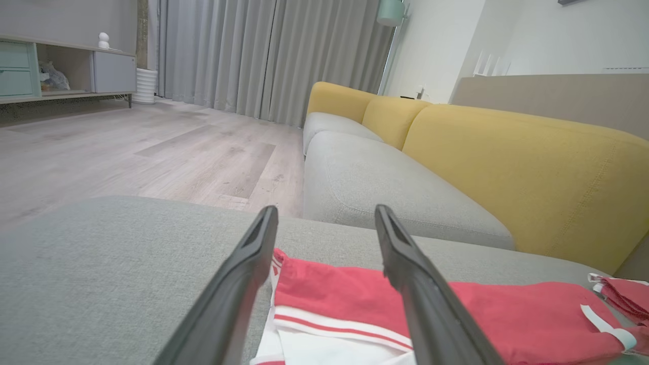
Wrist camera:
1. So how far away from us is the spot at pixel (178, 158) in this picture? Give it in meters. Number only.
1.484
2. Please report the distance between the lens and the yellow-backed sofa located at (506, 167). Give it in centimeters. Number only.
81.3
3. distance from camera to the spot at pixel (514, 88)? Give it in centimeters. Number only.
121.6
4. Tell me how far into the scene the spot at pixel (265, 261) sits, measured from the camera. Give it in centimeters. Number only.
8.3
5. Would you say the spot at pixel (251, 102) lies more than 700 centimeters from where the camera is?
nope
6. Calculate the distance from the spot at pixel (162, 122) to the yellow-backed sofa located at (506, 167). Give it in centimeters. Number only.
248.9
